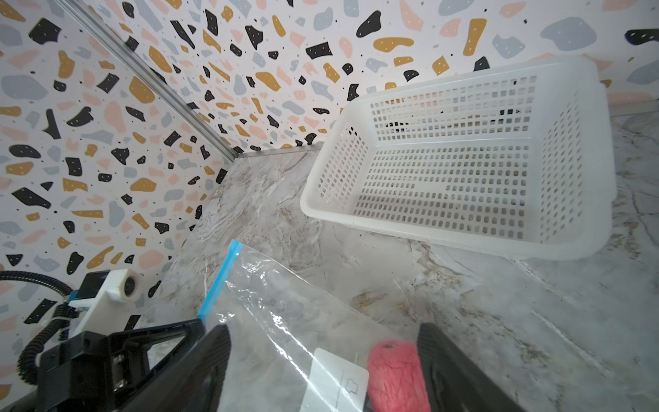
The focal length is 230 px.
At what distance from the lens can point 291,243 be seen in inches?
19.55

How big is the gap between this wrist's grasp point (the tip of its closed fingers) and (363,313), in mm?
282

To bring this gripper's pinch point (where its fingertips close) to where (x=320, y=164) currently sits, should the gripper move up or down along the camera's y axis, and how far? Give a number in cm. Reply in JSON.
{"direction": "up", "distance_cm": 11.6}

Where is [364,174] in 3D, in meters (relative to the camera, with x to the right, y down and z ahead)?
(0.084, -0.058, 0.490)

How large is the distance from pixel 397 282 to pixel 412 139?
0.880 ft

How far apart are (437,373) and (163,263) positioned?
0.856 meters

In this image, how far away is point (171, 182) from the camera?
0.739 metres

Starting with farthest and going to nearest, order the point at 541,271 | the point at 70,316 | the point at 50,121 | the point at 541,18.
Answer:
the point at 50,121
the point at 541,18
the point at 541,271
the point at 70,316

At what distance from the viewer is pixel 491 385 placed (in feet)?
0.206

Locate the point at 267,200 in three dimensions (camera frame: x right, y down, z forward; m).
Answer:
(-0.153, -0.007, 0.618)

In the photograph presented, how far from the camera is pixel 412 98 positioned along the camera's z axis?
1.363 ft

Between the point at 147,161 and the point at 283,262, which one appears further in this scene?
the point at 147,161

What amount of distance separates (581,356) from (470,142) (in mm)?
302

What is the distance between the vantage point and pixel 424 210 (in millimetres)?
384

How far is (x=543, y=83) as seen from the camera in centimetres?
31.3

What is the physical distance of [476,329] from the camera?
27.8 centimetres

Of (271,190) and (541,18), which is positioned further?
(271,190)

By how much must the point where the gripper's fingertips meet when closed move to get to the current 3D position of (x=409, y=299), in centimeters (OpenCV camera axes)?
(12.2, 7.8, 23.5)

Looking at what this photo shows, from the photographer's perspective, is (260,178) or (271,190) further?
(260,178)

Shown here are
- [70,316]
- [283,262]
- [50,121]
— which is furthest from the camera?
[50,121]

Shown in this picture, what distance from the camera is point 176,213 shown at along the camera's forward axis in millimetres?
753

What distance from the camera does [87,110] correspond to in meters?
0.586

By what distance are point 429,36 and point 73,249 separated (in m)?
0.897

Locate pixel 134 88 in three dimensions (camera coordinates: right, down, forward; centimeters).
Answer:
(-54.0, -30.5, 65.5)

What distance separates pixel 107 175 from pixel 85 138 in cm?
9.3

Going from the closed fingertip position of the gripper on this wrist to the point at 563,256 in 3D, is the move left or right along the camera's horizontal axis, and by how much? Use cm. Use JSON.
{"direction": "right", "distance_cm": 20.3}

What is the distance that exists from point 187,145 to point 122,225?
0.290 metres
